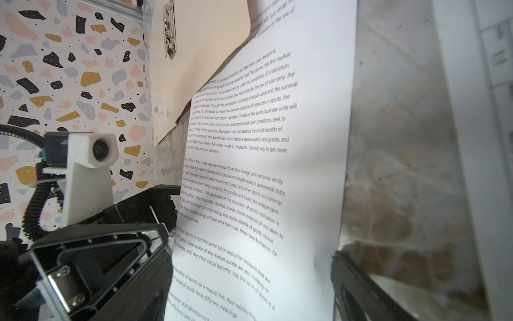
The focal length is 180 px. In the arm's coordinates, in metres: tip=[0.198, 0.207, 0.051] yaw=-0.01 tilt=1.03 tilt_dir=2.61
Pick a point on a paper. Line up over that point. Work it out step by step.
Paper: at (262, 193)
Spot straight below the gripper: (297, 242)
Gap right in the image ≈ -0.031 m
Gap up in the image ≈ 0.025 m
Image right, in the arm's axes = (cos(yaw), sin(yaw)) = (cos(-0.01), sin(-0.01)) = (1.000, -0.010)
Image up, in the arm's axes = (-sin(yaw), cos(yaw)) = (0.010, 1.000)
Move = gap right × image right + gap up × image up = -0.031 × (1.000, -0.010) + 0.025 × (0.010, 1.000) = (-0.031, 0.025) m
Goal = tip + move = (0.198, 0.207) + (-0.031, 0.025) = (0.167, 0.232) m
Length of the move = √((-0.031)² + 0.025²) = 0.040 m
Lined up before the move (within 0.02 m)? 0.040 ≥ 0.02, so no
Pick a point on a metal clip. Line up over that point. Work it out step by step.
Metal clip: at (170, 34)
Spot straight below the gripper: (297, 242)
Gap right in the image ≈ -0.265 m
Gap up in the image ≈ 0.248 m
Image right, in the arm's axes = (cos(yaw), sin(yaw)) = (cos(-0.01), sin(-0.01)) = (1.000, -0.010)
Image up, in the arm's axes = (-sin(yaw), cos(yaw)) = (0.010, 1.000)
Move = gap right × image right + gap up × image up = -0.265 × (1.000, -0.010) + 0.248 × (0.010, 1.000) = (-0.263, 0.251) m
Goal = tip + move = (0.198, 0.207) + (-0.263, 0.251) = (-0.065, 0.458) m
Length of the move = √((-0.263)² + 0.251²) = 0.364 m
Lined up before the move (within 0.02 m)? 0.364 ≥ 0.02, so no
